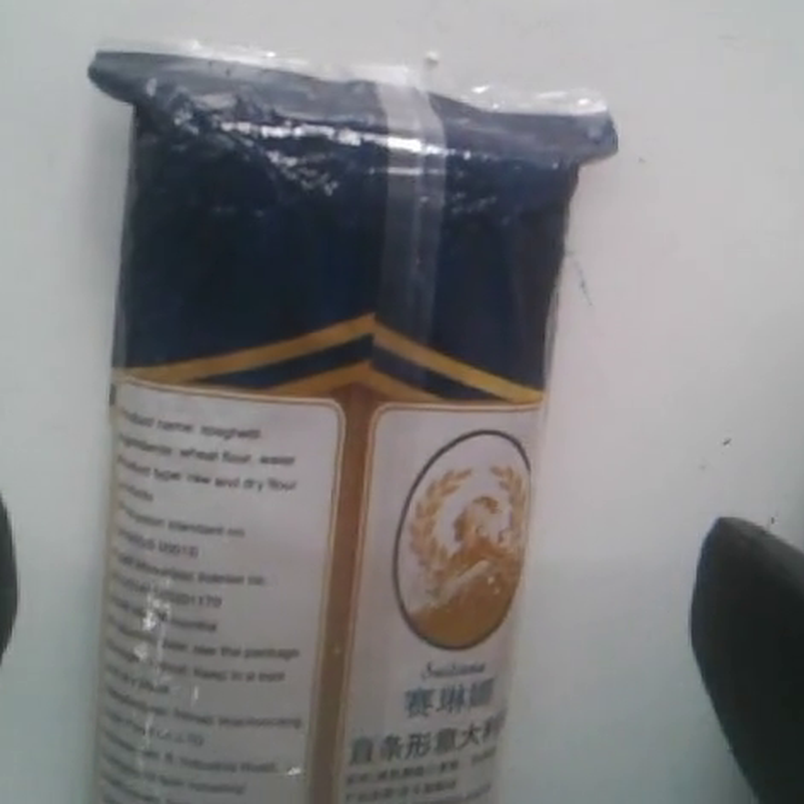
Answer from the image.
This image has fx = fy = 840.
> In the end effector's frame, what is the left/right and up/down move toward the packet? Answer in a sentence.
Move 5 mm left and 12 mm up to align with the packet.
> how far forward must the claw go to be level with the packet
Tell me briefly.
31 mm.
